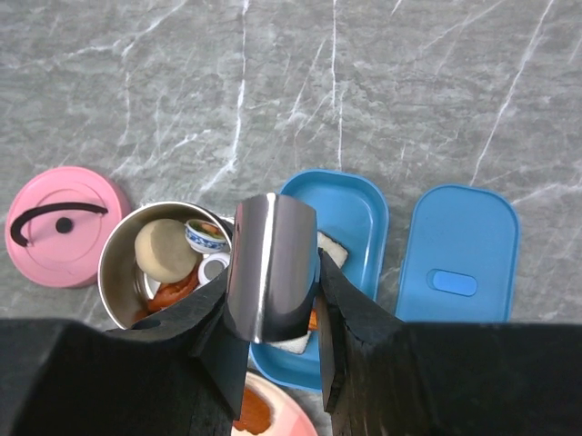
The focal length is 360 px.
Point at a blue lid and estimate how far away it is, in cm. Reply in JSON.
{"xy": [457, 272], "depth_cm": 33.7}
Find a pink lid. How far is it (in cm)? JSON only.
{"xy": [64, 215], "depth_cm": 35.6}
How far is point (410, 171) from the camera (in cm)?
36.1
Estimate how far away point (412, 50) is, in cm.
38.0
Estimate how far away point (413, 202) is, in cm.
35.7
